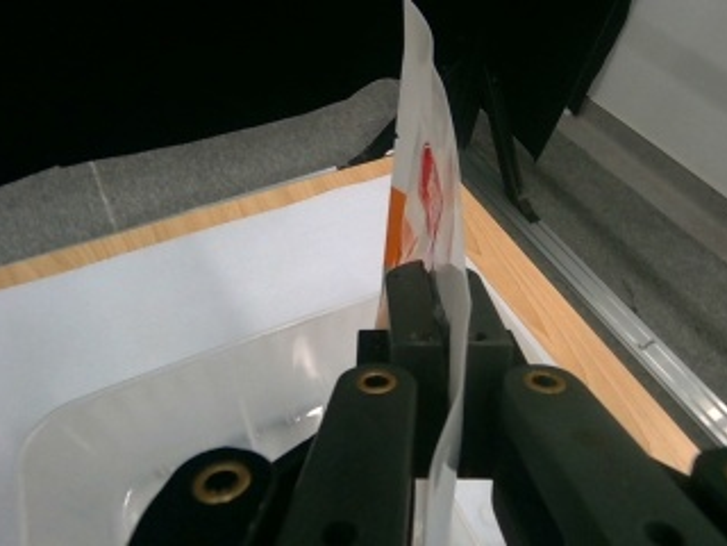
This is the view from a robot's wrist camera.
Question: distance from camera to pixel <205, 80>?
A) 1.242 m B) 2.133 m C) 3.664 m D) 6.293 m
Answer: A

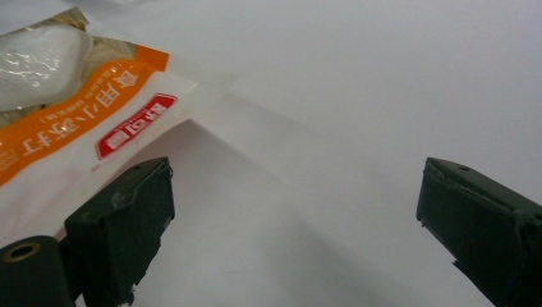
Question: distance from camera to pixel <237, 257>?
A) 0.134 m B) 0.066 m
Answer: A

